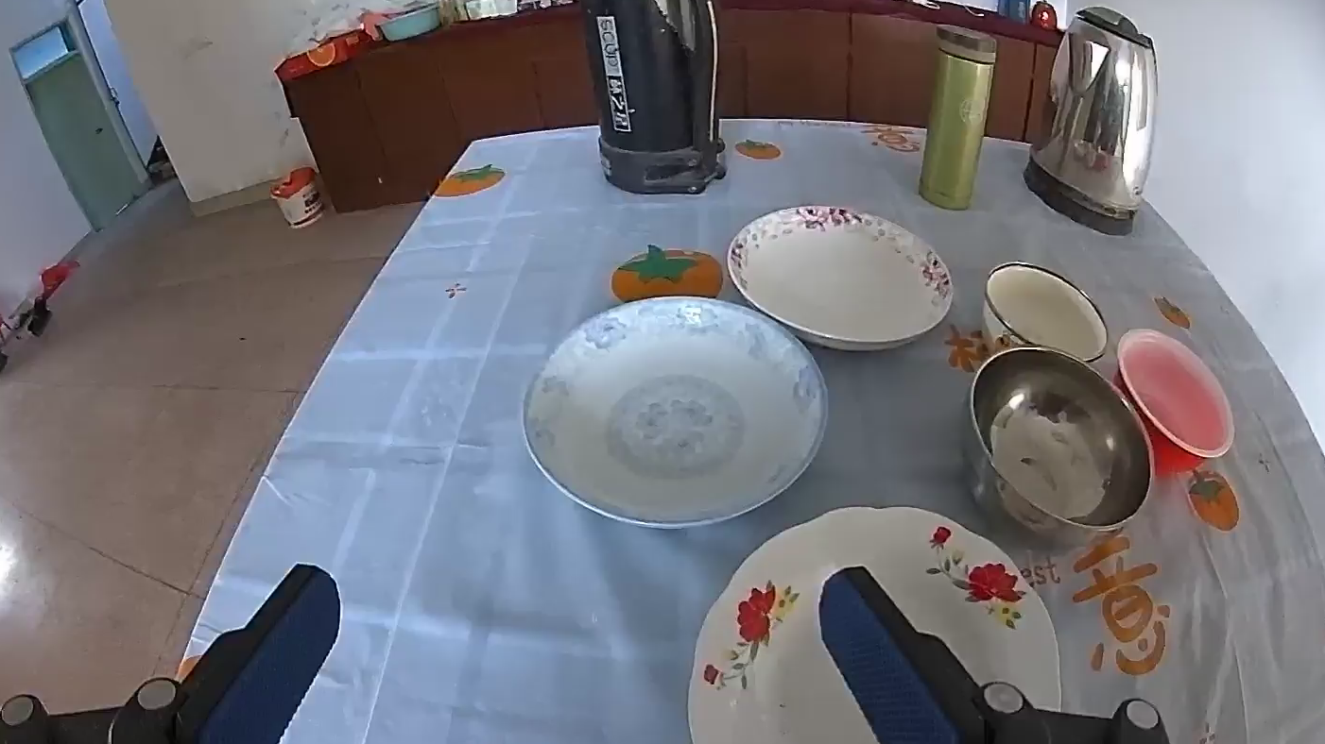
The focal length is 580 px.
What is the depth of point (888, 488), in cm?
29.6
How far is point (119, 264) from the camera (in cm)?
324.1
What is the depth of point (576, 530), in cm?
31.5
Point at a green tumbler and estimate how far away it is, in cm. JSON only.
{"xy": [962, 78], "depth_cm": 38.5}
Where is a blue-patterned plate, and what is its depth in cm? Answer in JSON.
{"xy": [674, 411], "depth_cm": 35.6}
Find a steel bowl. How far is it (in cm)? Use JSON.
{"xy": [1057, 449], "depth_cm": 25.1}
